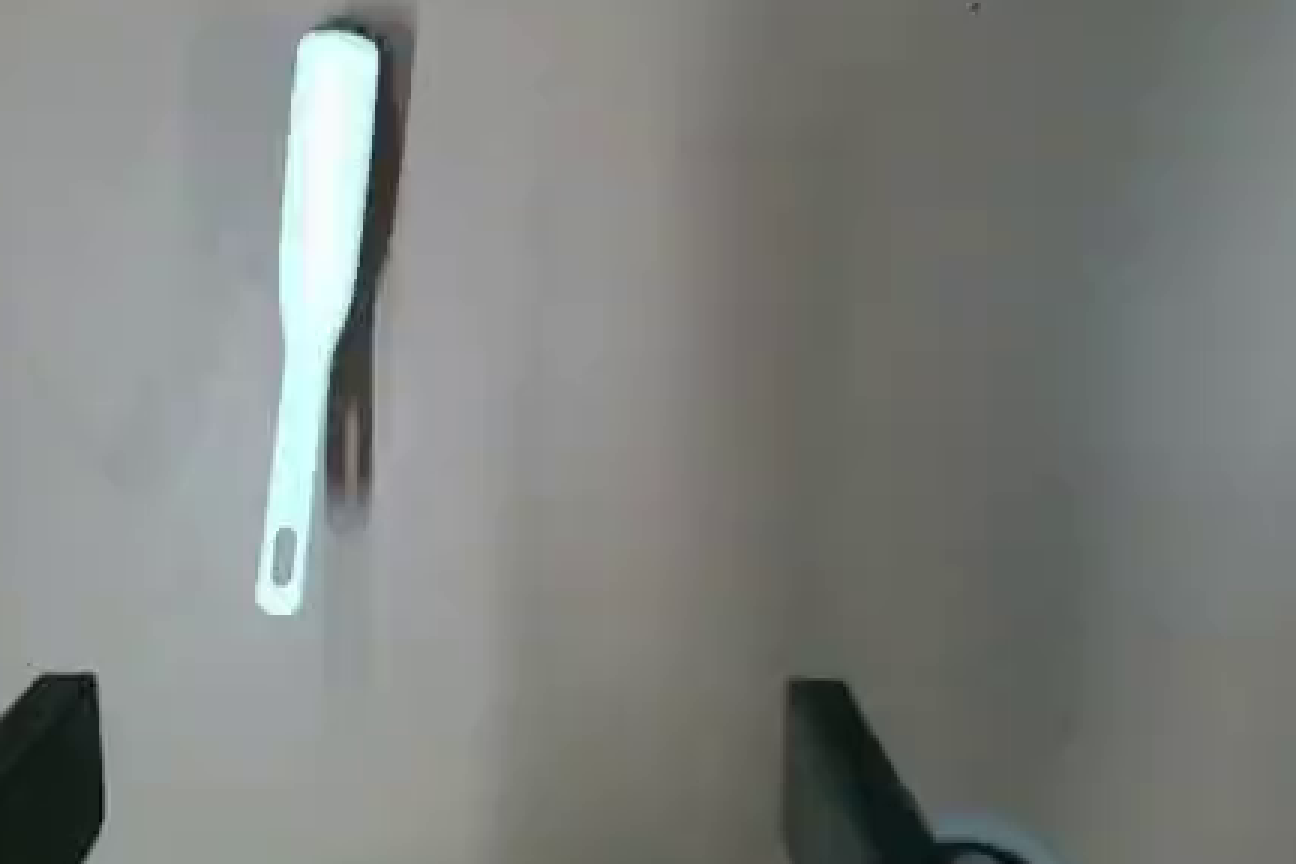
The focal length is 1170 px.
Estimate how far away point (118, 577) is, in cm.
64.4
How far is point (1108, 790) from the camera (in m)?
0.65
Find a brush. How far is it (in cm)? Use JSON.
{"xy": [313, 307], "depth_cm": 56.8}
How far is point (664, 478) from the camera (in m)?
0.63
